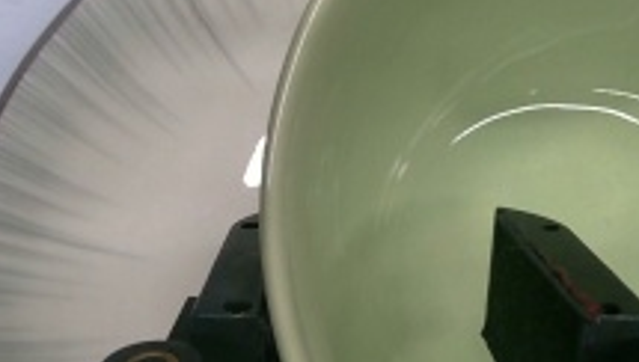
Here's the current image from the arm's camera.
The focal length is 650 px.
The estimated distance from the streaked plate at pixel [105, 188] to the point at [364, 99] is 0.065 metres.
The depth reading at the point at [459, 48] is 0.102 metres.
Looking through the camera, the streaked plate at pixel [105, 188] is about 0.130 metres away.
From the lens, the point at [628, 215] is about 0.123 metres away.
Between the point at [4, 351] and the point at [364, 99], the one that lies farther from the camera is the point at [4, 351].
